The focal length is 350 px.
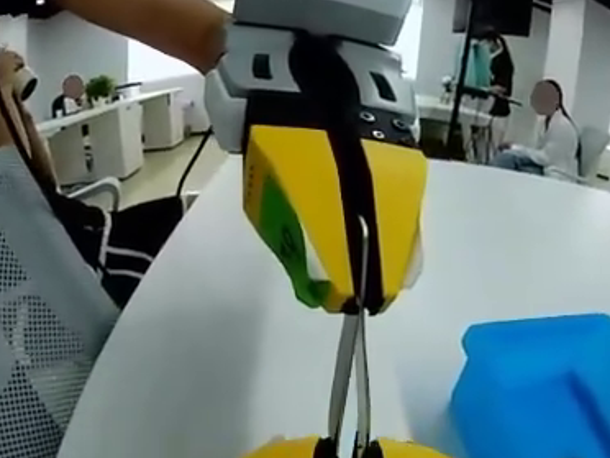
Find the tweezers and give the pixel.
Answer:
(351, 358)

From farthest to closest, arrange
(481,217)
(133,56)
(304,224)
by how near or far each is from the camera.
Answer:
(133,56)
(481,217)
(304,224)

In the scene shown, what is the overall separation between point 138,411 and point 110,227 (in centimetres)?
72.8

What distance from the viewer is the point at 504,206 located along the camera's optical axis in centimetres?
45.7

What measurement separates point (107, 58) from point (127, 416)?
5223 millimetres

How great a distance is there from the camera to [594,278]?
0.938 feet

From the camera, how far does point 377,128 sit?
0.114m

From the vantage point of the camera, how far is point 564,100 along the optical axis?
2.893 m

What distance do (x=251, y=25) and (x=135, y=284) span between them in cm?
69.7

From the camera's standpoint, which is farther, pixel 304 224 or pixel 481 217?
pixel 481 217

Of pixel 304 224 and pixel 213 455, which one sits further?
pixel 213 455

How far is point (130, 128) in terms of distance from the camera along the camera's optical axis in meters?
2.980

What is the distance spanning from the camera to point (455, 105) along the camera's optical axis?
1.660 metres

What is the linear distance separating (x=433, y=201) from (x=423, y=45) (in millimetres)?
3988

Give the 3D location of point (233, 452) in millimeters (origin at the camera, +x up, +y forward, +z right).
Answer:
(-107, 143, -39)

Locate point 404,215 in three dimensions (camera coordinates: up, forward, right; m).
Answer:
(0.004, 0.094, 0.027)

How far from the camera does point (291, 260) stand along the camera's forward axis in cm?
9.2

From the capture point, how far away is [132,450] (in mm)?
137
